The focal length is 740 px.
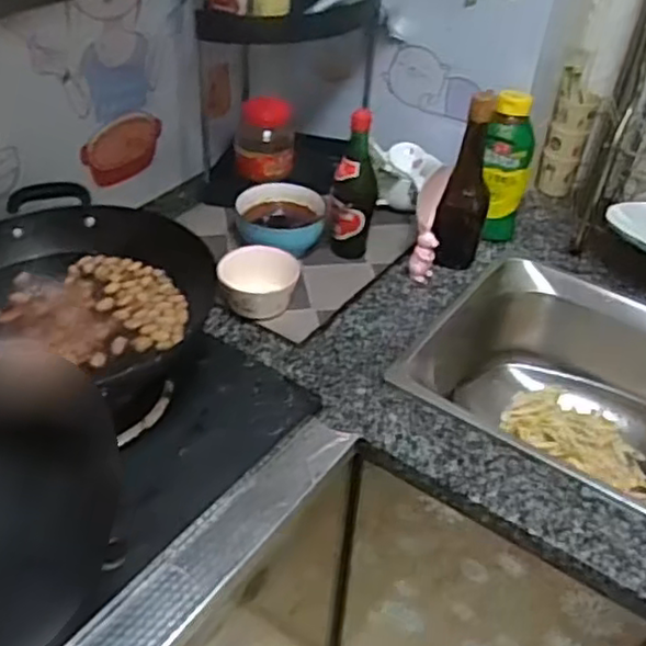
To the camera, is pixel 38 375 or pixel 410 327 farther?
pixel 410 327

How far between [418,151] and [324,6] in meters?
0.31

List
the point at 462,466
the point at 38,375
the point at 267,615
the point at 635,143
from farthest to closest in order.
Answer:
1. the point at 635,143
2. the point at 267,615
3. the point at 462,466
4. the point at 38,375

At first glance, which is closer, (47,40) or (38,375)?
(38,375)

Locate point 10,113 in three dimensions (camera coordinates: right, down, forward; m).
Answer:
(-0.427, -0.286, 0.999)

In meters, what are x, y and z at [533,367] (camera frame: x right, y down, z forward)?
(0.359, 0.077, 1.263)

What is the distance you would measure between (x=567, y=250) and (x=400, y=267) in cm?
30.2

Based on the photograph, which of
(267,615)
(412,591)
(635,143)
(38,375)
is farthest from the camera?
(635,143)

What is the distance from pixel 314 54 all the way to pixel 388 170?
310 mm

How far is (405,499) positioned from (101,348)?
18.27 inches

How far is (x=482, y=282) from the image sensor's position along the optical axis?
1.16 meters

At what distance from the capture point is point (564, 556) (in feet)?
2.61

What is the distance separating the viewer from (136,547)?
0.74 m

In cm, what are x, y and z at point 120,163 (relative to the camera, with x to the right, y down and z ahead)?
(-33.1, -25.9, 119.5)

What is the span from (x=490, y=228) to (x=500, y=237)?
2.6 centimetres

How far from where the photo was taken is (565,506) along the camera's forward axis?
2.744 ft

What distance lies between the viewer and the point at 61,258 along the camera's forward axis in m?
0.92

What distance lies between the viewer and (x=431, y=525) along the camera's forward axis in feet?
3.29

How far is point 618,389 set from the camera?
121.4 cm

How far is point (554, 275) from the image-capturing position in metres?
1.18

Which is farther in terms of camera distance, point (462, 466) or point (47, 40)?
point (47, 40)

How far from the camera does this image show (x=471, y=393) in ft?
3.95

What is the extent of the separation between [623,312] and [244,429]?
25.52 inches
